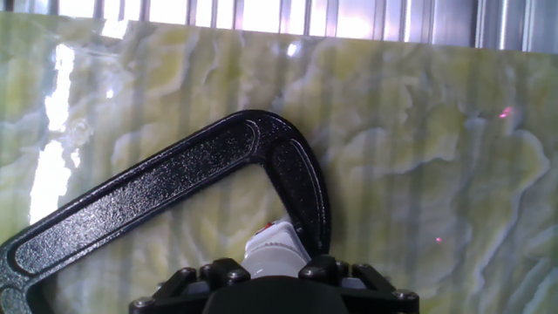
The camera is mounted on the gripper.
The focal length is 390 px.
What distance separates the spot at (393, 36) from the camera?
The spot at (393, 36) sits about 33.0 centimeters away.
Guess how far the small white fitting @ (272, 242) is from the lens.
Estimated at 27.0 centimeters.
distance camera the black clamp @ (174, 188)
Depth: 32.1 centimeters.
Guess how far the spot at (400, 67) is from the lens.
It's about 32.8 centimeters away.
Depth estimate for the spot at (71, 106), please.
Approximately 33.6 centimeters.
